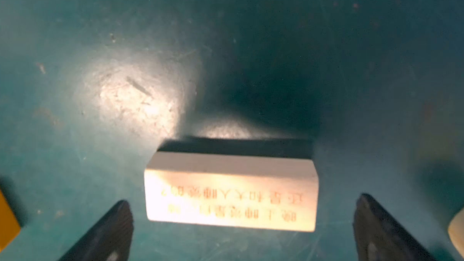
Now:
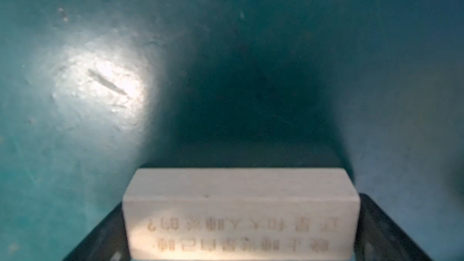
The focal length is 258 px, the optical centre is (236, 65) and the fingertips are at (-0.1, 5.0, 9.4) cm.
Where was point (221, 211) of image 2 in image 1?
[215, 183]
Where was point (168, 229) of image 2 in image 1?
[176, 195]
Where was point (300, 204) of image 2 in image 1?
[273, 181]
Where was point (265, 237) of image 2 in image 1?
[248, 207]
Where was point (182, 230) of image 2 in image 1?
[186, 196]
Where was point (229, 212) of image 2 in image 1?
[221, 184]
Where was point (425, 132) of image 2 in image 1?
[378, 134]
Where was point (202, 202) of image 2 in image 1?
[201, 176]
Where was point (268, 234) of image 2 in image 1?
[250, 204]
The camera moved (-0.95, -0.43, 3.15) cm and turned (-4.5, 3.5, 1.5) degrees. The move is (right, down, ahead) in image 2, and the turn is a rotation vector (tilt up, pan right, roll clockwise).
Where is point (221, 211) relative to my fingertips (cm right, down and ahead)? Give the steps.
Same point in image 1: (215, 183)
Lens distortion: small
Corrected for the turn = (215, 183) rotated by (4.5, -3.5, -1.5) degrees = (203, 161)
Shift in y = 161 - 211 = -50 px
Pixels from centre = 161 - 65 = 96 px
Depth = (focal length * move down - pixels from centre * move ahead) / shift = (258 * (-0.43) - 96 * 3.15) / (-50) = (-110.94 - 302.4) / (-50) = -413.34 / (-50) = 8.3 cm
Right of the camera ≈ -0.5 cm
Down from the camera ≈ 4.4 cm
Offset = (right, down, depth) - fingertips = (-0.5, 4.4, 8.3) - (-0.1, 5.0, 9.4) = (-0.4, -0.6, -1.1) cm
Between the fingers? maybe
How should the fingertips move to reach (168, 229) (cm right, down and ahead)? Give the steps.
Same point in image 1: (176, 195)
Lens distortion: small
Corrected for the turn = (176, 195) rotated by (4.5, -3.5, -1.5) degrees = (165, 174)
Shift in y = 174 - 229 = -55 px
Pixels from centre = 174 - 65 = 109 px
Depth = (focal length * move down - pixels from centre * move ahead) / shift = (258 * (-0.43) - 109 * 3.15) / (-55) = (-110.94 - 343.35) / (-55) = -454.29 / (-55) = 8.3 cm
Right of the camera ≈ -2.2 cm
Down from the camera ≈ 4.9 cm
Offset = (right, down, depth) - fingertips = (-2.2, 4.9, 8.3) - (-0.1, 5.0, 9.4) = (-2.1, -0.1, -1.1) cm
Between the fingers? maybe
